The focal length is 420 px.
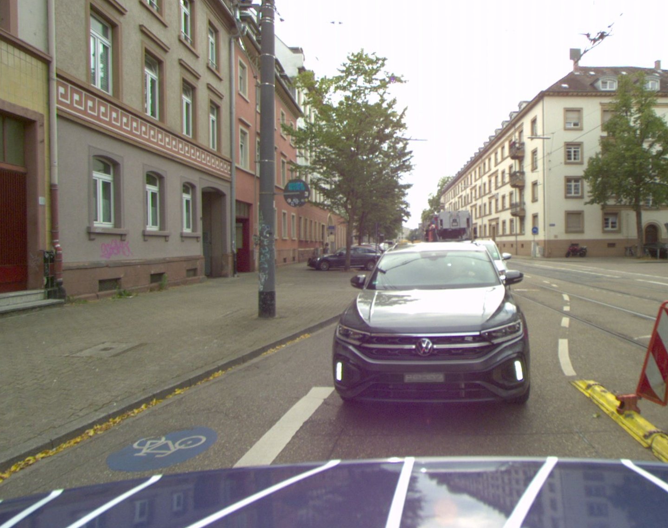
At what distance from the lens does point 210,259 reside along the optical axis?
19.6 meters

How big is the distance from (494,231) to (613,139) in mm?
23223

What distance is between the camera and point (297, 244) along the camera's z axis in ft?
106

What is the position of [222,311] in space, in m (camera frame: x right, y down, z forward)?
(-2.46, 1.09, 10.59)

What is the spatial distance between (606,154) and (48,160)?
40262 mm

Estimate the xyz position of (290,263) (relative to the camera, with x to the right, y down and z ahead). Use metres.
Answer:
(-2.59, -0.06, 29.86)

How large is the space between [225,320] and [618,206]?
125 ft

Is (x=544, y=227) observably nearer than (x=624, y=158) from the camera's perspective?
No

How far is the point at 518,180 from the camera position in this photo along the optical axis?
4141cm

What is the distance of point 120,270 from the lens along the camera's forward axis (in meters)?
12.1

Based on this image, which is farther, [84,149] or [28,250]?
[84,149]

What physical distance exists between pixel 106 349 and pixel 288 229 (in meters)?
22.7

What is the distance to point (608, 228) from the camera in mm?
34887

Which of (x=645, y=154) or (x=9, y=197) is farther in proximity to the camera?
(x=645, y=154)

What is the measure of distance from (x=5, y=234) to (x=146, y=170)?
4717mm

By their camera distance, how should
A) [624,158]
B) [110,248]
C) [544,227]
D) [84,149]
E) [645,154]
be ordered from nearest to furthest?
[84,149] < [110,248] < [645,154] < [624,158] < [544,227]

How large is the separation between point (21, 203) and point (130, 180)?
130 inches

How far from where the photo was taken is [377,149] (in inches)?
923

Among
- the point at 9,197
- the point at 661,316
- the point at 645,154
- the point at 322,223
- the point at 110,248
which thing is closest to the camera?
the point at 661,316

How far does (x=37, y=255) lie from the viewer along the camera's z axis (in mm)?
9673

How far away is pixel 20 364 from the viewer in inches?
250

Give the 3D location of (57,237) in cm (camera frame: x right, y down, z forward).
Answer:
(-566, -60, 1020)

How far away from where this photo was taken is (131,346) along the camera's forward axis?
7.28 m
